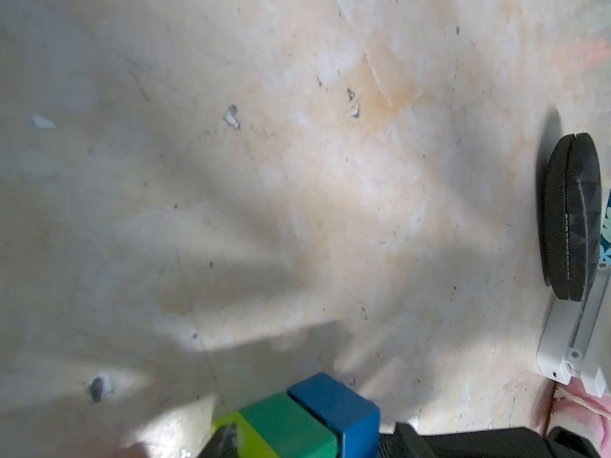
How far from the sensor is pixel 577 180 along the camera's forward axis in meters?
0.255

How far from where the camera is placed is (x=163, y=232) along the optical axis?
95 mm

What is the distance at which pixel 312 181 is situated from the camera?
12.6 cm

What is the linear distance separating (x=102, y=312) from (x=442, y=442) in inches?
4.60

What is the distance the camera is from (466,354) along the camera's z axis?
22.7 centimetres

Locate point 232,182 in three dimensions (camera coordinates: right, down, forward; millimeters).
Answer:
(-23, -13, 107)

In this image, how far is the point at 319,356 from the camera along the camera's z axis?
137mm

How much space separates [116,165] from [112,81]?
19 mm

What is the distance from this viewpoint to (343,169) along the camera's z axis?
0.135 m

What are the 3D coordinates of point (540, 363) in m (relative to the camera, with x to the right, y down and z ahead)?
(0.262, 0.141, 0.344)

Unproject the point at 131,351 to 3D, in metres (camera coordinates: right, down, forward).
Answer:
(-0.048, 0.032, 0.092)

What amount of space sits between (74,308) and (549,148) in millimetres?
357

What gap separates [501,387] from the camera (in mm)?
280

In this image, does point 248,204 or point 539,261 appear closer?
point 248,204

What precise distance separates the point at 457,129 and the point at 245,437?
179 mm

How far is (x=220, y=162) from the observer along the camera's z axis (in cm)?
10.4

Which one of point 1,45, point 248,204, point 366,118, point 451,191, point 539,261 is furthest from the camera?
point 539,261

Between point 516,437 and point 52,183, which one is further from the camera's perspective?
point 516,437

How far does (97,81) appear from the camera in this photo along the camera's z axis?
0.276 ft

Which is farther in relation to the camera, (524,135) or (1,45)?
(524,135)

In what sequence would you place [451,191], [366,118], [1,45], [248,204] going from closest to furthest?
[1,45]
[248,204]
[366,118]
[451,191]

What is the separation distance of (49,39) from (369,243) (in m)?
0.120

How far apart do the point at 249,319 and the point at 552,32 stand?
0.323 meters
